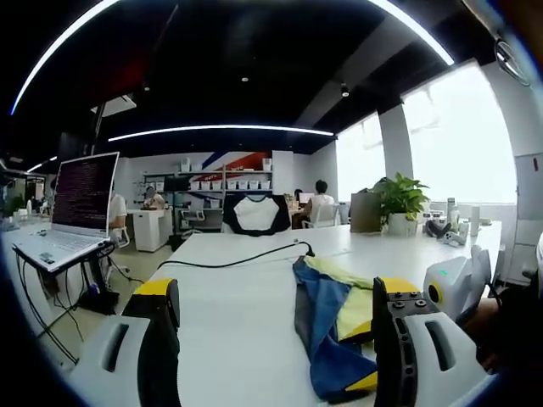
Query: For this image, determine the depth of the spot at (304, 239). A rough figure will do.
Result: 95 cm
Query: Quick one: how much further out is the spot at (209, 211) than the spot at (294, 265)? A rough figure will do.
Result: 425 cm
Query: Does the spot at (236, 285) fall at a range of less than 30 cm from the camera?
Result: No
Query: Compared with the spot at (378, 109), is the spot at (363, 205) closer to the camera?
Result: Yes
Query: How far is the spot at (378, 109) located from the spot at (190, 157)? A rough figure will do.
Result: 526 cm
